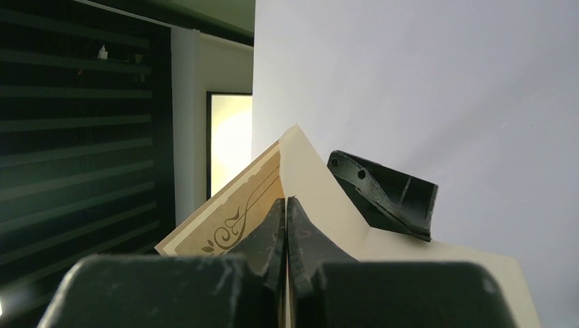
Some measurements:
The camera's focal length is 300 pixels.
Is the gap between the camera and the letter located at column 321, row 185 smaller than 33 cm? Yep.
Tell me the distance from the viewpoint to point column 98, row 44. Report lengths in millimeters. ~1634 mm.
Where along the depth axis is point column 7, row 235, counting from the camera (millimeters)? ~1452 mm.
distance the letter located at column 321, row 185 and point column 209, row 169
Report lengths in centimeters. ~265.3 cm.
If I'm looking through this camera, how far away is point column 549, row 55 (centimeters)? ~60.0 cm.
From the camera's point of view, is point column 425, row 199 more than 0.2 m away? Yep.
